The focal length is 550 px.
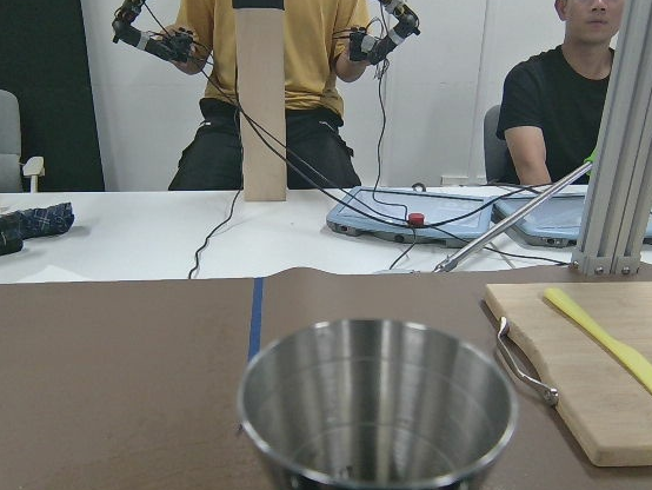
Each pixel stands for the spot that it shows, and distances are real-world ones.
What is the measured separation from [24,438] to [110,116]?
2.192 metres

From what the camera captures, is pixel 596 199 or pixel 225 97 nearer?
pixel 596 199

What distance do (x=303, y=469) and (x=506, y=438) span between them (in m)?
0.076

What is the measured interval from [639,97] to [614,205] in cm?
11.3

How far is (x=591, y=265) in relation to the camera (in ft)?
2.019

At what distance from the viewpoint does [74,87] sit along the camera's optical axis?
2157 mm

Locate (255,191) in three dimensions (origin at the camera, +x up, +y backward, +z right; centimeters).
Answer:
(11.8, -120.4, -15.4)

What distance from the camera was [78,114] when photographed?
2.194m

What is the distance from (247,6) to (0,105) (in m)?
1.485

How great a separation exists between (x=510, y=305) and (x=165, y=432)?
0.331 m

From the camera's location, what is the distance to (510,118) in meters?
1.553

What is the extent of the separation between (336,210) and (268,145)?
0.211 m

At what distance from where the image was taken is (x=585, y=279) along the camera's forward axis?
60.5 cm

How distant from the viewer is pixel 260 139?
1.158 m

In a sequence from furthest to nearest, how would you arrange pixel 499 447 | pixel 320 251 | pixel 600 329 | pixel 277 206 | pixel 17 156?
pixel 17 156 → pixel 277 206 → pixel 320 251 → pixel 600 329 → pixel 499 447

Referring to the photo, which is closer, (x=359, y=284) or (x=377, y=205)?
(x=359, y=284)

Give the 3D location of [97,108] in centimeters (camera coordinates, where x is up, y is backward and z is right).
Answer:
(57.9, -231.5, -97.4)

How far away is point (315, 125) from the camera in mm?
1524

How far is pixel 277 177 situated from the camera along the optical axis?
1.192 m

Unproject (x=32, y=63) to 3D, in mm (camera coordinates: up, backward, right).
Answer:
(705, -2099, -1137)

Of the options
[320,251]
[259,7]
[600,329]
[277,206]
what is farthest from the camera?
[277,206]

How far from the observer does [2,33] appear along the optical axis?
80.59 inches

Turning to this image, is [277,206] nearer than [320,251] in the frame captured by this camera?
No
